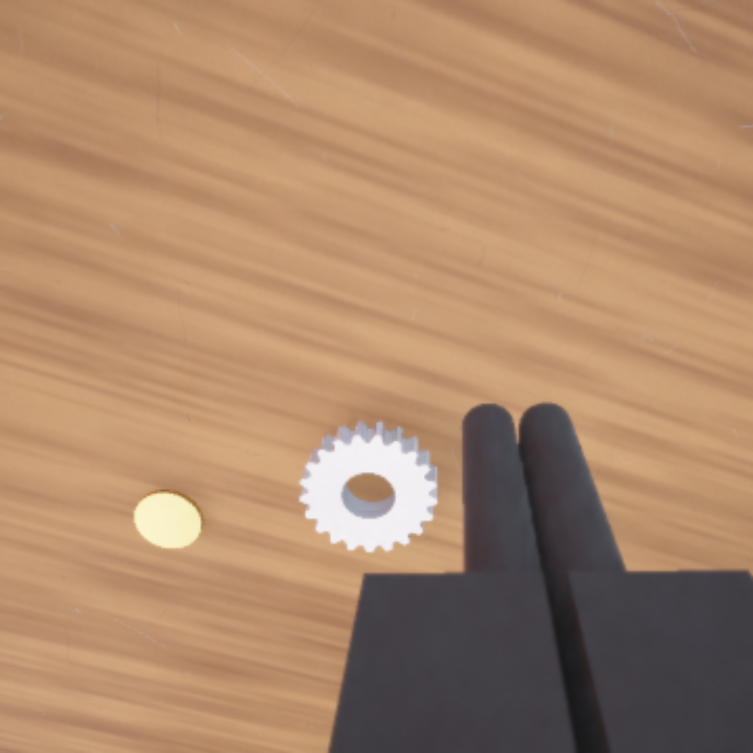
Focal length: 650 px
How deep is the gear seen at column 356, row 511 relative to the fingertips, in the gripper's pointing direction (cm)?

5.4 cm

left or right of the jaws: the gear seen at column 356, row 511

left

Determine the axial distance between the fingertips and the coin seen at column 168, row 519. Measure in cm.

5.7 cm

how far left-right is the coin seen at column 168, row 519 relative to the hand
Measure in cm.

left: 9.7 cm

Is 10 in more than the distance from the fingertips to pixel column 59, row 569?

yes

